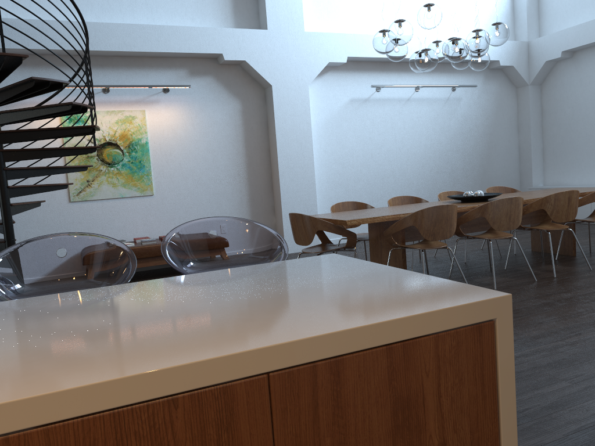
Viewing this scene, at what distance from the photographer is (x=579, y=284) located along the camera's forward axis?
467 cm

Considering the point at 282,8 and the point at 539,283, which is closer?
the point at 539,283

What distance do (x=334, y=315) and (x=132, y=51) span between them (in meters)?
6.63

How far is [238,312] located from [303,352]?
28cm

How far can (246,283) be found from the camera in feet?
5.15

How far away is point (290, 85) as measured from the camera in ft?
25.5

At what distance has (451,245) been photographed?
7465mm

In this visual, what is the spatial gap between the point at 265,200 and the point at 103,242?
5965mm

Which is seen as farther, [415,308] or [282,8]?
[282,8]

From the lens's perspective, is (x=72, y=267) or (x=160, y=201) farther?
(x=160, y=201)

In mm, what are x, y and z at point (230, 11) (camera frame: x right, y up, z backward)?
(-989, 3150, -7663)

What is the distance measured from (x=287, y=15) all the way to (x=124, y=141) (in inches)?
119

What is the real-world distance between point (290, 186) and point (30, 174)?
3620 millimetres

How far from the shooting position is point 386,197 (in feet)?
29.3

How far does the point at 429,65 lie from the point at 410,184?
398 cm

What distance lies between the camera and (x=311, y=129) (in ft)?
26.1

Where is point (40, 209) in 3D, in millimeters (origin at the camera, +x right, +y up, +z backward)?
(-3380, 180, -6789)

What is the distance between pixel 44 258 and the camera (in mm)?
2044

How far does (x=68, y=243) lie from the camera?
6.87 ft

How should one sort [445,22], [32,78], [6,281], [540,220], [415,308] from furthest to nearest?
[445,22] > [540,220] > [32,78] > [6,281] > [415,308]

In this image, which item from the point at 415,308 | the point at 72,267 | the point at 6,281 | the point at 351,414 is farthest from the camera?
the point at 72,267

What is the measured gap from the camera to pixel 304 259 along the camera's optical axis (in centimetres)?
194

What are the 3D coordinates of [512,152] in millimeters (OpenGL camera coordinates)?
(4179, 1374, -10031)
